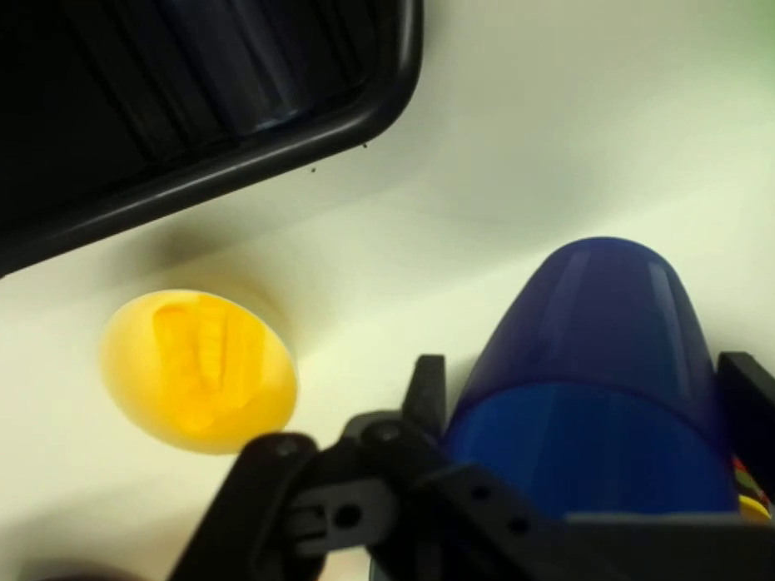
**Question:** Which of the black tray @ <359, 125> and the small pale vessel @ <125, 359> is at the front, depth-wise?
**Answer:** black tray

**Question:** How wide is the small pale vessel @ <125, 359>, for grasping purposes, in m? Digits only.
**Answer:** 0.082

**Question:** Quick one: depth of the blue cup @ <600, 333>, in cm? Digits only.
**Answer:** 14.6

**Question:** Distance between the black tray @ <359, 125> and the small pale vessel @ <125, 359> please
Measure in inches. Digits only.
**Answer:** 5.7

